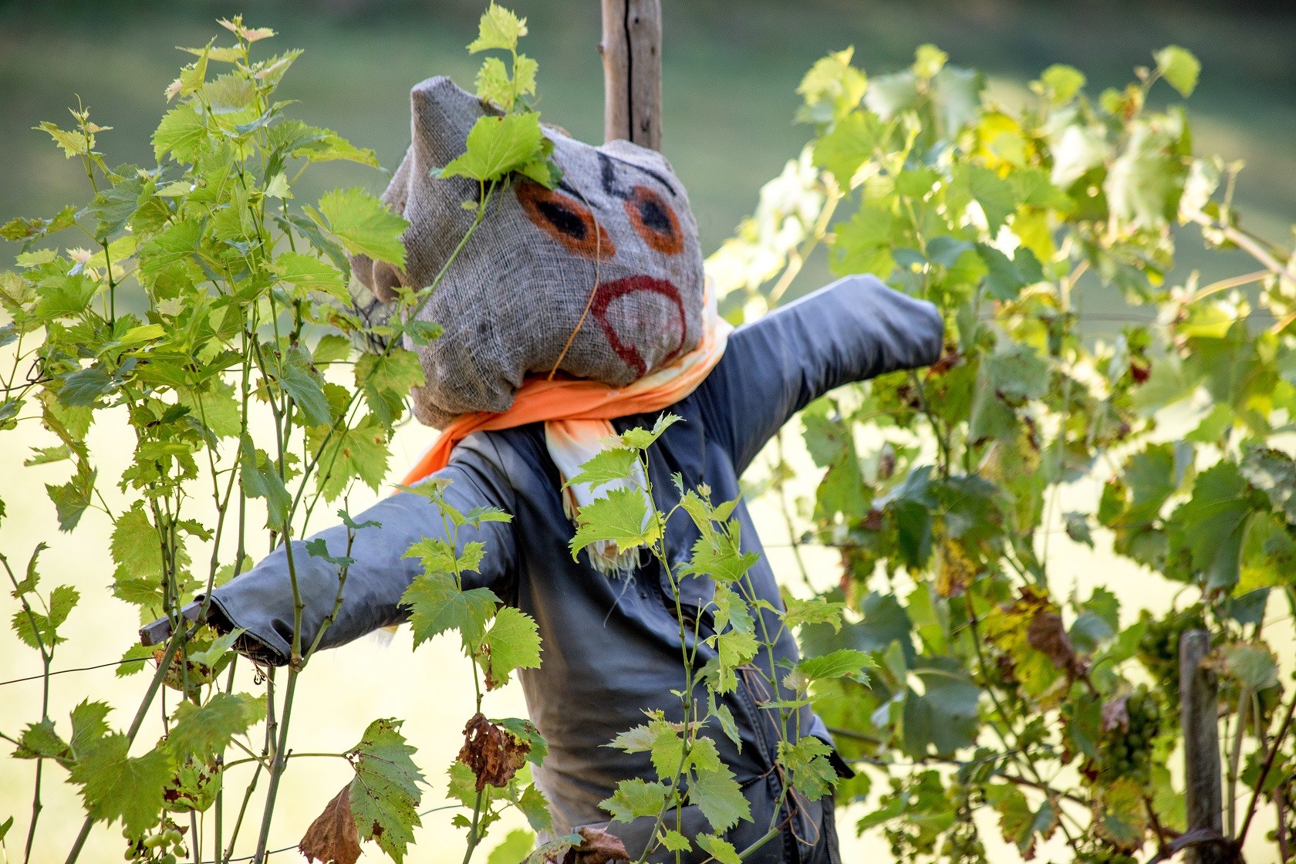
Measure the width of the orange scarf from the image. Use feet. 0.9 feet
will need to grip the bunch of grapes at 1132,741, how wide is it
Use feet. 0.3 feet
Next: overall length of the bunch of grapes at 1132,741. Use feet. 0.6 feet
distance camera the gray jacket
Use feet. 8.0 feet
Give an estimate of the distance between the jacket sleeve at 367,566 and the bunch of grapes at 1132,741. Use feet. 5.1 feet
